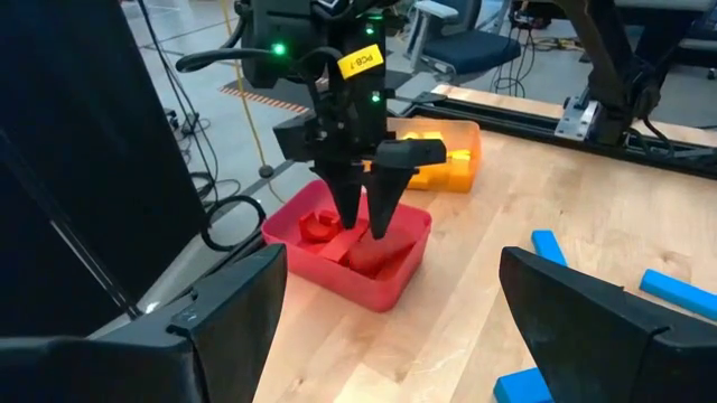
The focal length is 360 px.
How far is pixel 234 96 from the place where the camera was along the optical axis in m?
2.93

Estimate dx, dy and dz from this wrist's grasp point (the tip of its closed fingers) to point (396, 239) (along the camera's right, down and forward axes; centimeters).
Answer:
(3.3, 2.3, 34.3)

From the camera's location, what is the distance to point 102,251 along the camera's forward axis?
1.28 m

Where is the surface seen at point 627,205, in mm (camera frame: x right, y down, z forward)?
(393, 1, 531)

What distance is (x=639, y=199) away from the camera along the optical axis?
1.774 ft

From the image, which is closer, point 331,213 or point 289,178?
point 331,213

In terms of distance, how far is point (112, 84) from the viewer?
1.22 m

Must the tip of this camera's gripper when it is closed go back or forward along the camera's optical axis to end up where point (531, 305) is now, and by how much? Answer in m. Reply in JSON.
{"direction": "back", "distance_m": 0.019}

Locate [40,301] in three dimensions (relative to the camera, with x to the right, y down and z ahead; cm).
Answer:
(-104.9, 31.7, 117.8)

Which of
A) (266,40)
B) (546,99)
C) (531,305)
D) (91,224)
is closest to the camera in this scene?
(531,305)

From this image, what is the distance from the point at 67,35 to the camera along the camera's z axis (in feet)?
3.50

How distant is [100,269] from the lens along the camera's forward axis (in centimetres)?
126.9

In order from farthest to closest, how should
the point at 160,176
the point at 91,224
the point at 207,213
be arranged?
the point at 207,213 > the point at 160,176 > the point at 91,224

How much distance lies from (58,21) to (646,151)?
1.48 meters

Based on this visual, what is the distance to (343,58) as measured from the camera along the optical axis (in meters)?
0.31

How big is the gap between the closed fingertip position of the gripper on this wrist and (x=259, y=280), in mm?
42

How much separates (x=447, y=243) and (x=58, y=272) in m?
1.31

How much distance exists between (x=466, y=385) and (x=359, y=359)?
10.9 cm

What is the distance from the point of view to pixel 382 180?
0.34 metres

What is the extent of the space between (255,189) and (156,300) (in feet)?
2.33

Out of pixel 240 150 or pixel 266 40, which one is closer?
pixel 266 40

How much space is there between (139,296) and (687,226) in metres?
1.69

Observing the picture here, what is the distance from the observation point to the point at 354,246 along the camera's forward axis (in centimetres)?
45.2

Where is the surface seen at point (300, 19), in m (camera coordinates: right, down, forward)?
(-0.049, -0.150, 0.293)

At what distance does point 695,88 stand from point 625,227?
9.192 feet

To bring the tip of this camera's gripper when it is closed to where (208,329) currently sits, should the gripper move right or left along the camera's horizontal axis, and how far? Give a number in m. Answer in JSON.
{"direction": "left", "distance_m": 0.037}
